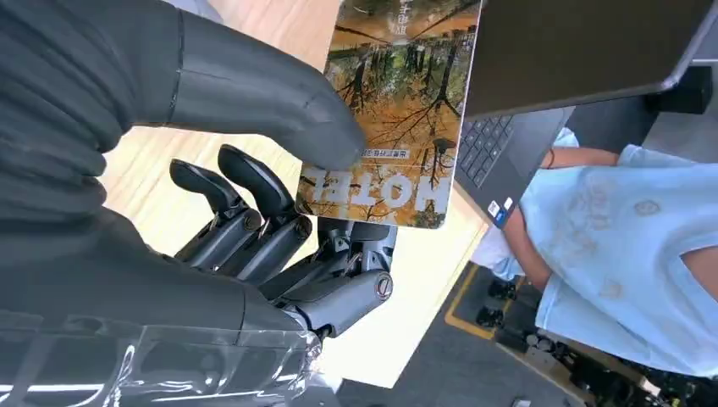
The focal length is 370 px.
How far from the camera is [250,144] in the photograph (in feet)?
0.97

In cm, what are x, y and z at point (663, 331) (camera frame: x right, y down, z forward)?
(51.8, 21.5, 61.9)

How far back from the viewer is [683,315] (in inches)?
23.73

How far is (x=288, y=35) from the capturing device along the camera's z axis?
0.938 feet

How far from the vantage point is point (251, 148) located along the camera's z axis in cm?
29.9

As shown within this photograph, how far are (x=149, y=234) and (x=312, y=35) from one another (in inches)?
7.82

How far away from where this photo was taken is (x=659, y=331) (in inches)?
24.59

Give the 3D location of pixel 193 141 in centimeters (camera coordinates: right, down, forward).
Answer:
(-12.1, -4.7, 26.5)

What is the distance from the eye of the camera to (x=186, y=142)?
0.26 meters

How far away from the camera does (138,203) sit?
0.26 metres

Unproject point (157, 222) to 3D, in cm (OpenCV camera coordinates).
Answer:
(-14.9, 1.2, 26.8)

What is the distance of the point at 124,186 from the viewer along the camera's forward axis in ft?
0.81

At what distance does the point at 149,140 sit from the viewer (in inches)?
9.69

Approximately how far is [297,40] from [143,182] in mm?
158
